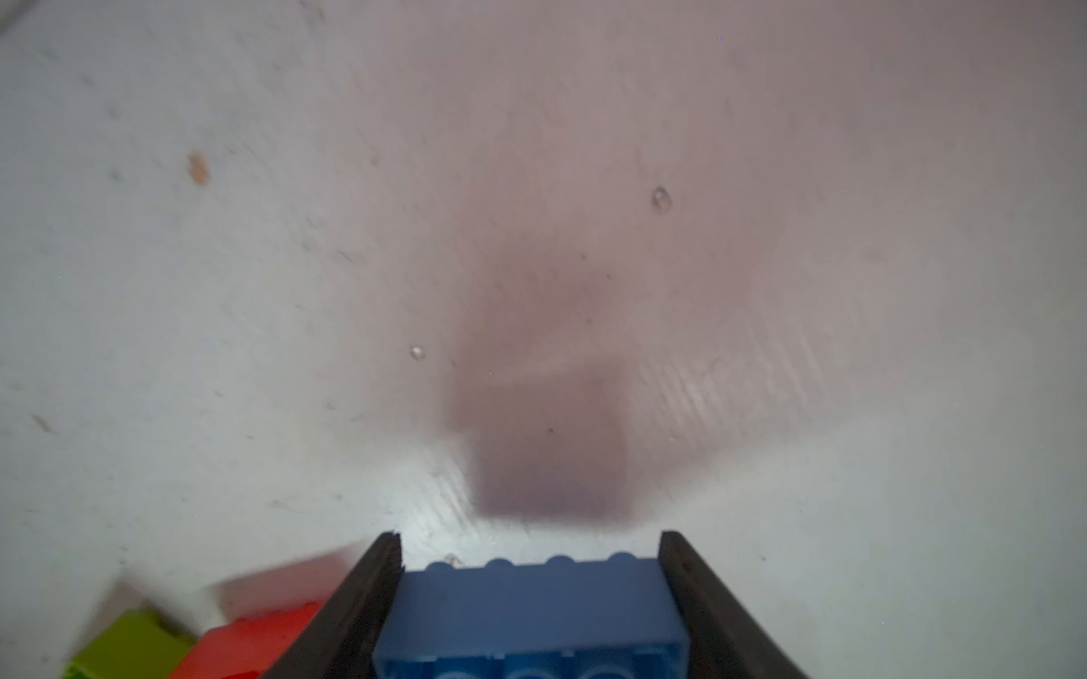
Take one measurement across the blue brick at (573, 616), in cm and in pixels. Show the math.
Actual span ≈ 5.9 cm
Opposite edges: (388, 616), (679, 616)
Span in the image = 679 - 388 = 291 px
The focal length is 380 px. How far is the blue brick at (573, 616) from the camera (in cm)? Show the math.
Distance = focal length * actual span / span in the image = 380 * 5.9 / 291 = 7.7 cm
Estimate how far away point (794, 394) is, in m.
0.104
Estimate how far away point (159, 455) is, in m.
0.129
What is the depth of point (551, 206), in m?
0.099
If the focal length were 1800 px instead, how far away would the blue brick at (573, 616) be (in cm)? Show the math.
Distance = focal length * actual span / span in the image = 1800 * 5.9 / 291 = 36.5 cm
